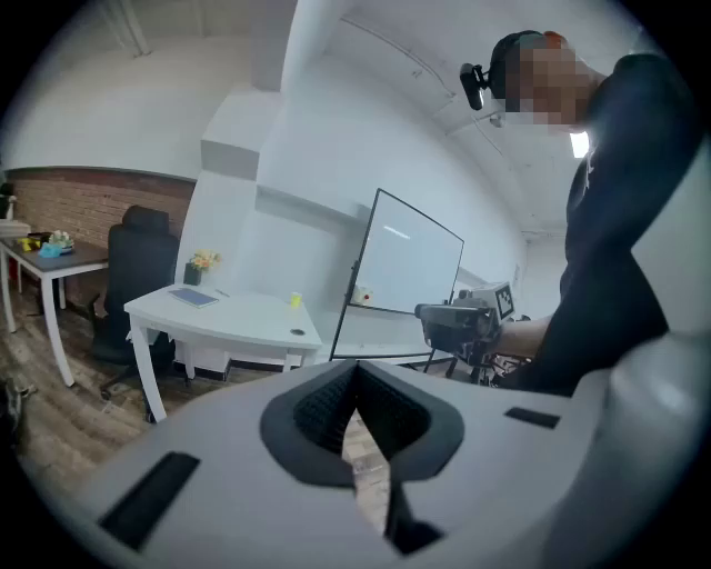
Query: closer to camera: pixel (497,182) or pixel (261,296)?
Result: pixel (261,296)
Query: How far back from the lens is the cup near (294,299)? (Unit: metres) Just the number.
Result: 1.003
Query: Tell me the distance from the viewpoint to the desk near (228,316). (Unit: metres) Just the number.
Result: 0.596
